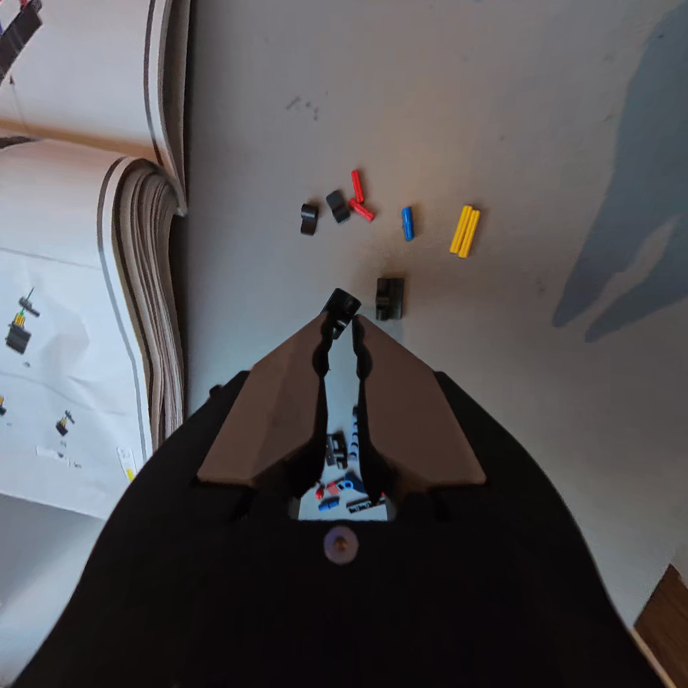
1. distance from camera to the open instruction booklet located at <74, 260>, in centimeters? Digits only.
12.8
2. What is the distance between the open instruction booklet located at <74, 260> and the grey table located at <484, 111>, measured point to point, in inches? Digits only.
8.0
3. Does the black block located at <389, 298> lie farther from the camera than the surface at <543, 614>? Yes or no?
Yes.
